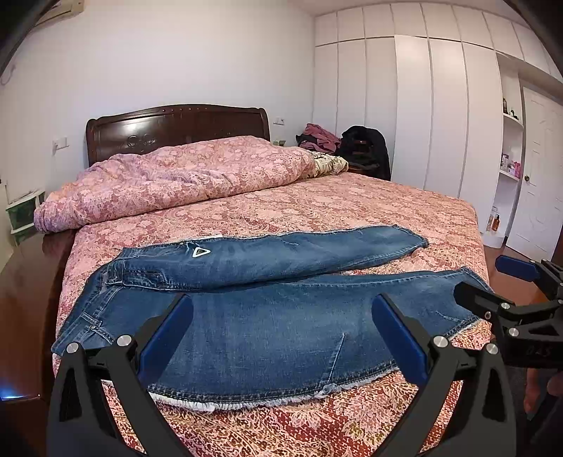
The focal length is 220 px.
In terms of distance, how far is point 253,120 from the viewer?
6.648 ft

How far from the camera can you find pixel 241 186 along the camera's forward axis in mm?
919

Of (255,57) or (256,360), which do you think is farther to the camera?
(255,57)

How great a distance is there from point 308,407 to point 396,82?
8.895 ft

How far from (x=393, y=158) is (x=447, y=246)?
1952mm

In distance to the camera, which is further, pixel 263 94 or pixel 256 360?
pixel 263 94

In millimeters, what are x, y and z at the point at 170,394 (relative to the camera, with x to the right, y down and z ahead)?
(-116, 167, 161)

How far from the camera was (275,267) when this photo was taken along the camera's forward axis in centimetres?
37.0

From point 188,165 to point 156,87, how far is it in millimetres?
973

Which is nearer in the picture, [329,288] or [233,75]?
[329,288]

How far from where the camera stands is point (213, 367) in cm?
20.8

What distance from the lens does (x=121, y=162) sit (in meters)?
1.022

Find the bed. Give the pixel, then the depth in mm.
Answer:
(352, 207), 794 mm

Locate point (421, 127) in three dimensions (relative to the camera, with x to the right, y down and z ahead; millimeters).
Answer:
(1456, -1123, 1685)

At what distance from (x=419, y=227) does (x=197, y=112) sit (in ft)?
6.284

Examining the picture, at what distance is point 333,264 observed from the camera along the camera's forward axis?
0.395m

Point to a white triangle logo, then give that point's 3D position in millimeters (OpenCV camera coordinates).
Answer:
(200, 251), at (-175, 34, 450)

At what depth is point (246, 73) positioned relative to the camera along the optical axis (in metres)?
1.840

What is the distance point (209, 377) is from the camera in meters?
0.195

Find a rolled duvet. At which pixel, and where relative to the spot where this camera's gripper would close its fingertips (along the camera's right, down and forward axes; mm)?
[176, 176], offset (-452, -295, 713)

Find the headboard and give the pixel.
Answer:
[176, 127]
